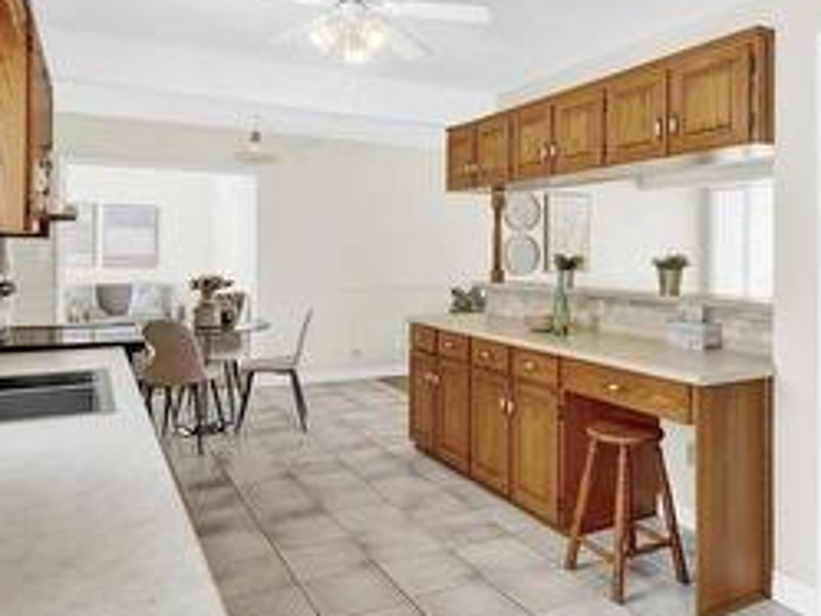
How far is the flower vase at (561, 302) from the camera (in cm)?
375.0
